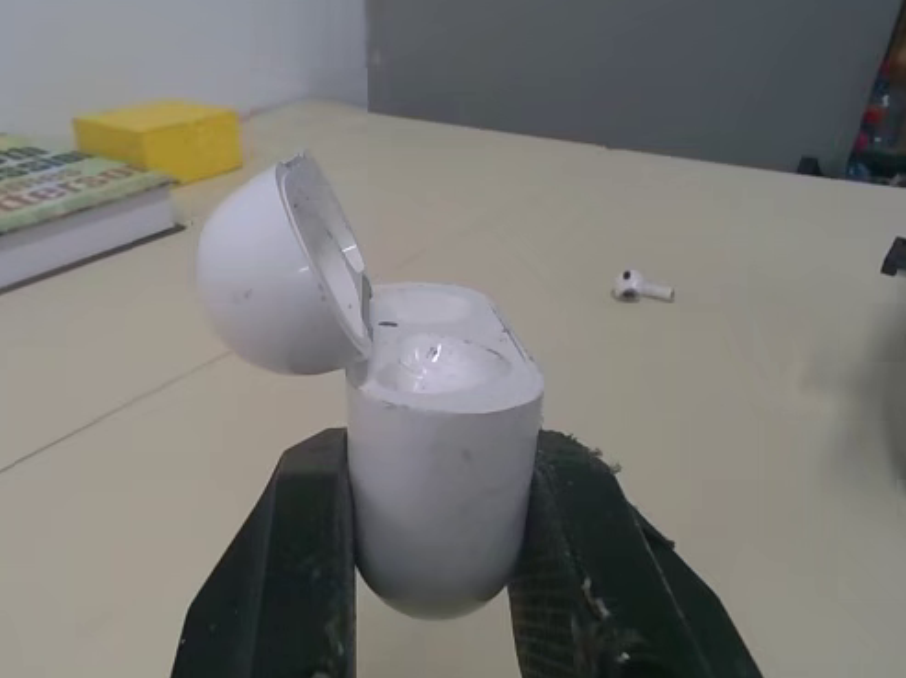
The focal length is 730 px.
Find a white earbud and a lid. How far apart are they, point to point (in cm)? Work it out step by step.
White earbud: at (631, 289), depth ≈ 37.5 cm
Lid: at (283, 289), depth ≈ 6.6 cm
Offset in the image plane ≈ 15.0 cm
Depth offset = 37.5 - 6.6 = 30.9 cm
Distance = √(offset in the image plane² + depth offset²) = √(15.0² + 30.9²) = 34.3 cm
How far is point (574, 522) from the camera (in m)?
0.069
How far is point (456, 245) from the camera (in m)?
0.456
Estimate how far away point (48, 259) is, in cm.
43.1
